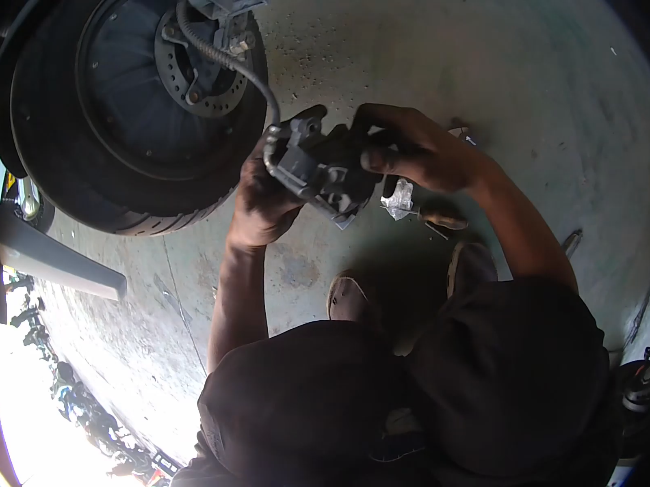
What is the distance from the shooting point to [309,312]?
0.555 m

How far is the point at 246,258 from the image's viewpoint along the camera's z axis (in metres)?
0.269

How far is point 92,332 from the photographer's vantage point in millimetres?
1057

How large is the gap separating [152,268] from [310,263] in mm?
546

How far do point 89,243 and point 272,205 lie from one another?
3.878 feet

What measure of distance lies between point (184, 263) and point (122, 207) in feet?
1.619

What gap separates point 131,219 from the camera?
7.73 inches

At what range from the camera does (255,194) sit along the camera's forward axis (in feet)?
0.752

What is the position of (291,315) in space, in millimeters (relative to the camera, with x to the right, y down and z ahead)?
(-78, 170, 572)

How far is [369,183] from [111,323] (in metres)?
1.391

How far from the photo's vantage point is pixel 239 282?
0.274 meters

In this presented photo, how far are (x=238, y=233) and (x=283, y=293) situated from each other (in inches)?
13.43

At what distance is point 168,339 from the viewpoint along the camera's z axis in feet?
2.454

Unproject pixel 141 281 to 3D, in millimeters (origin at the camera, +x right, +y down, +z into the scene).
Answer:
(-654, 132, 715)

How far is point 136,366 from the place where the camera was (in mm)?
923

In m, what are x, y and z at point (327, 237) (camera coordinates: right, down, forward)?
(0.004, -0.013, 0.503)

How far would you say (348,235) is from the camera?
1.613ft
